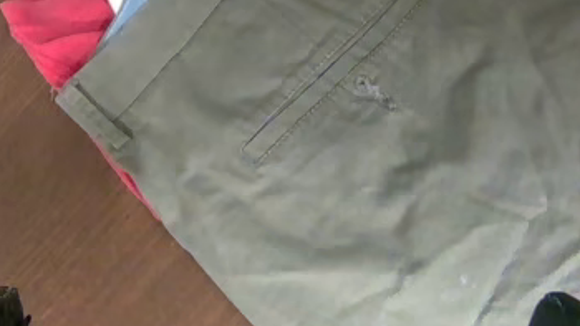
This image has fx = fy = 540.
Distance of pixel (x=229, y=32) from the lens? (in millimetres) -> 295 millimetres
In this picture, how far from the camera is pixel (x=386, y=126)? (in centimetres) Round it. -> 27 centimetres
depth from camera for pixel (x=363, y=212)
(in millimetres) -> 269 millimetres
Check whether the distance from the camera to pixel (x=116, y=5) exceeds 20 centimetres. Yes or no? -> Yes
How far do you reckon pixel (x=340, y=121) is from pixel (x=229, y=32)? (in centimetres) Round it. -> 8 centimetres
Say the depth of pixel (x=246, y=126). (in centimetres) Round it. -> 29 centimetres
